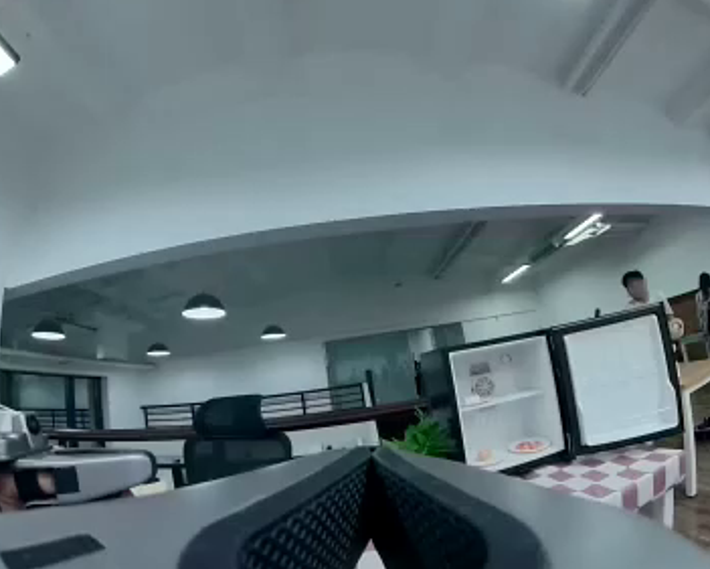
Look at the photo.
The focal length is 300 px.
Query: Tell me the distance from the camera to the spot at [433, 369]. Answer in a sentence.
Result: The picture puts the spot at [433, 369] at a depth of 1.07 meters.
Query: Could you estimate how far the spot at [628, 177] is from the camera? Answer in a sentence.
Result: The distance between the camera and the spot at [628, 177] comes out to 2.07 meters.
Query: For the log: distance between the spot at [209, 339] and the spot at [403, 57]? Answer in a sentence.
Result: Measured in 3D, the distance from the spot at [209, 339] to the spot at [403, 57] is 5.33 meters.
